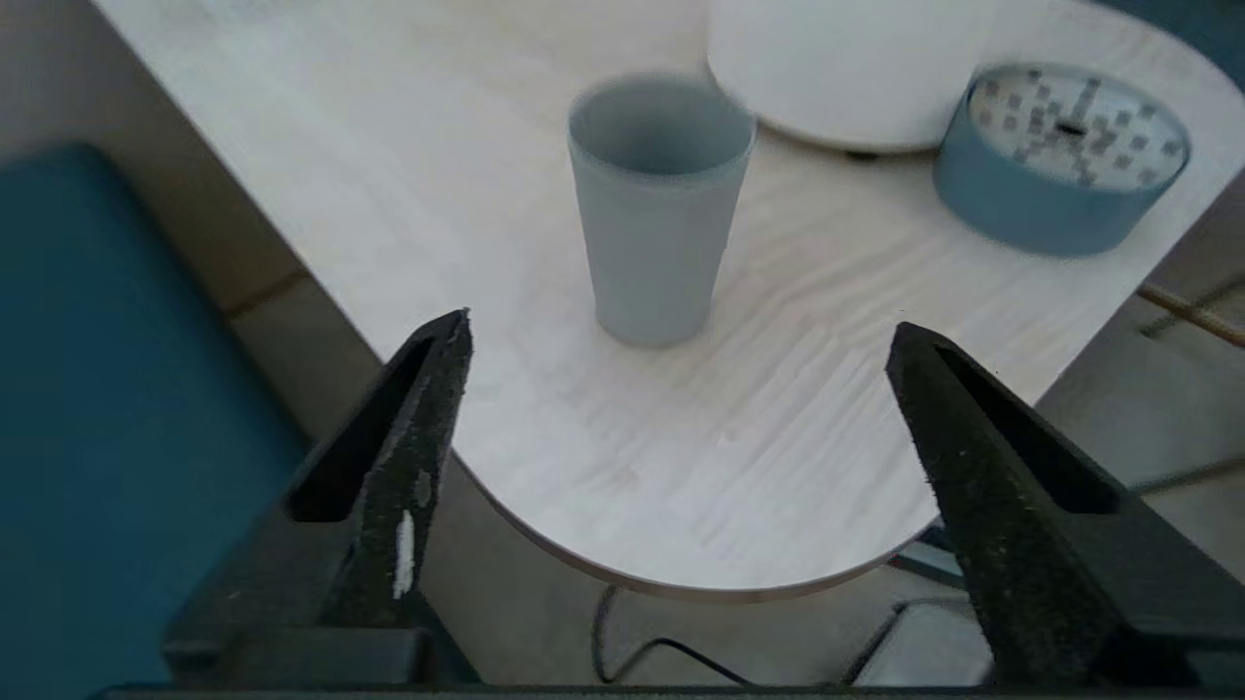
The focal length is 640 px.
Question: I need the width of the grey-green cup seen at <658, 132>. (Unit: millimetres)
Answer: 72 mm

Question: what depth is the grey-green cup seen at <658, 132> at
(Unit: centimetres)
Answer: 31.3 cm

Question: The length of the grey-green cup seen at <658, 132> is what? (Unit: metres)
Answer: 0.135 m

